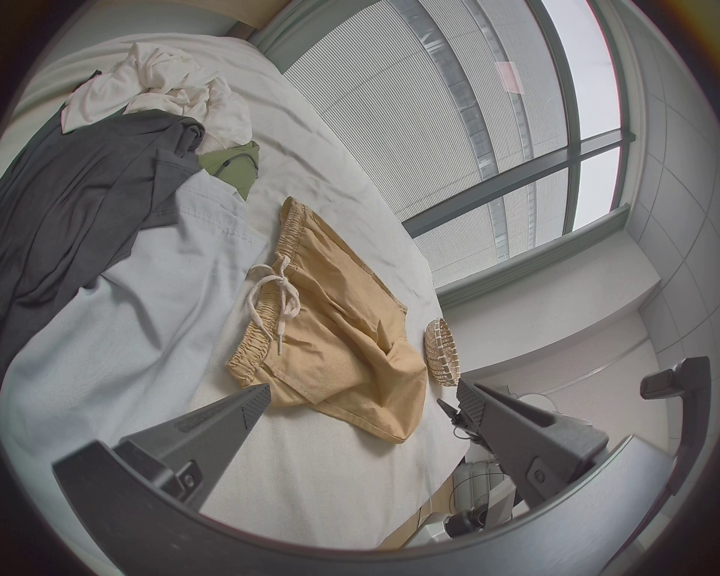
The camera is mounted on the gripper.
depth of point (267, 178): 310 mm
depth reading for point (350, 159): 898 mm
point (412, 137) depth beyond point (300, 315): 744 mm
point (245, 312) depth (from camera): 202 mm
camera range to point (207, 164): 181 mm
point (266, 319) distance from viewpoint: 210 mm
